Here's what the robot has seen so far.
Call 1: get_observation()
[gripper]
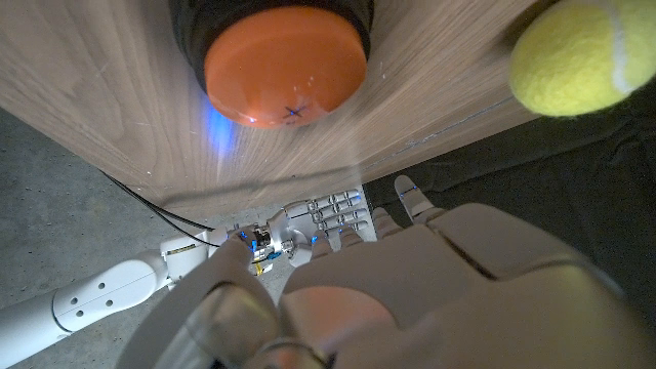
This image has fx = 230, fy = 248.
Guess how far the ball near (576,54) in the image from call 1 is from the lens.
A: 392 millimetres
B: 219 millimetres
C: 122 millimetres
C
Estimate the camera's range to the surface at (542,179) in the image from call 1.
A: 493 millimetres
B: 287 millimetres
A
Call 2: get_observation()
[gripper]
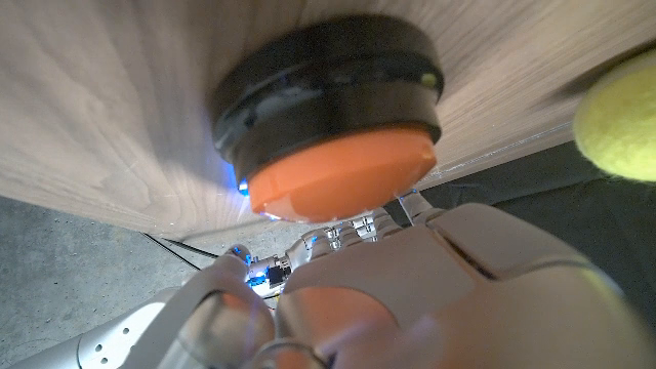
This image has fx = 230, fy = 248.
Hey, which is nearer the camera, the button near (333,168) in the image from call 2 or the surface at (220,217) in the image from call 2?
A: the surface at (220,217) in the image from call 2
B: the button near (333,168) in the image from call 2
B
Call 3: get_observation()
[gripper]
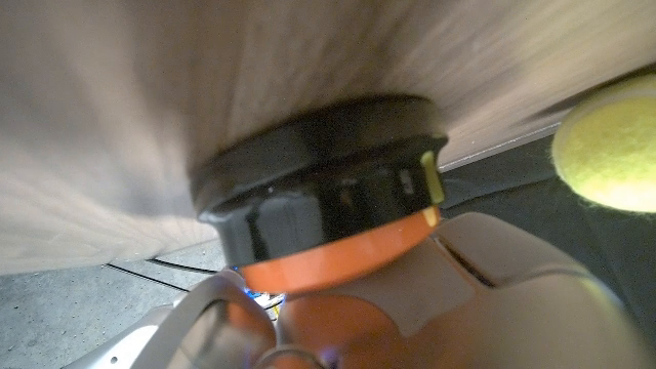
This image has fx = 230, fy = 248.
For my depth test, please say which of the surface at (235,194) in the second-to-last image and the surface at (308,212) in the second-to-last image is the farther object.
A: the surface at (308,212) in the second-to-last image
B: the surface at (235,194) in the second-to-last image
B
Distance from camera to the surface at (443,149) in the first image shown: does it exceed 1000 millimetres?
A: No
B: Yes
A
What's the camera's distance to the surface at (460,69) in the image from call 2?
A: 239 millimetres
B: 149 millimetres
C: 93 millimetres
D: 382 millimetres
C
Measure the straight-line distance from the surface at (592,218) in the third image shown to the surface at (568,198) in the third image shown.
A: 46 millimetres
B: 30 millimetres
A
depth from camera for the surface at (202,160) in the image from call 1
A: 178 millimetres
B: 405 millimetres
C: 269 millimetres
C
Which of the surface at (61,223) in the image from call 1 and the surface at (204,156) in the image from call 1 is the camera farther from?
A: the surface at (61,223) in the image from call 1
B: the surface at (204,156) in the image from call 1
A
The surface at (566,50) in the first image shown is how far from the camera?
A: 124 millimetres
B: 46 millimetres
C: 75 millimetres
A
